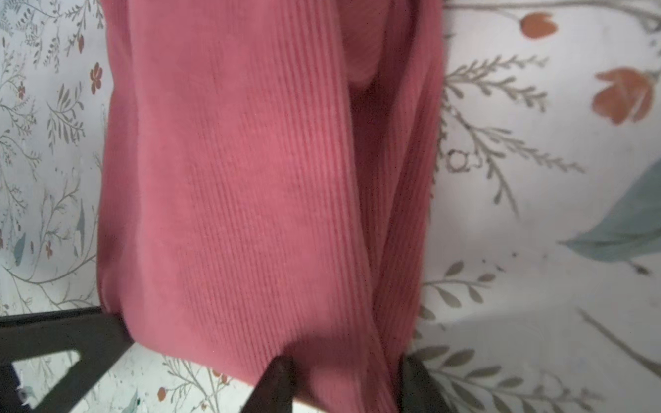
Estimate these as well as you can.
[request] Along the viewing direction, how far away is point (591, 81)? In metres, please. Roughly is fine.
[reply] Approx. 0.07 metres.
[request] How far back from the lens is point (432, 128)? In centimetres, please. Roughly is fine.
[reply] Approx. 9 centimetres.
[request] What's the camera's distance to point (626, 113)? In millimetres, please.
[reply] Approx. 70 millimetres.
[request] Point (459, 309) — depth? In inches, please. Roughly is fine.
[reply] Approx. 4 inches.
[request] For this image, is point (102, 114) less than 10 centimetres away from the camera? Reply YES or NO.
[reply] NO.
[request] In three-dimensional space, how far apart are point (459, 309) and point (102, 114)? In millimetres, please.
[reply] Approx. 220 millimetres.
